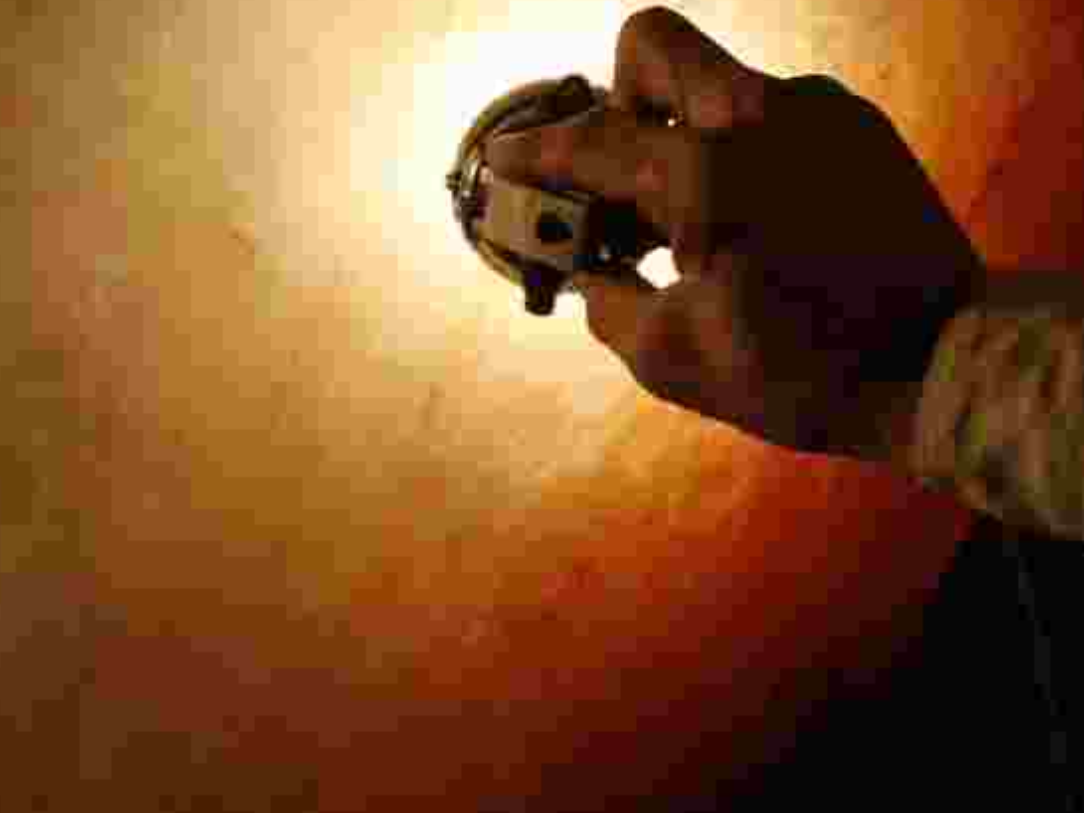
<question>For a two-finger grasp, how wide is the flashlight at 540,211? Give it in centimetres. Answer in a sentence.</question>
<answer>I'd estimate 6.0cm.</answer>
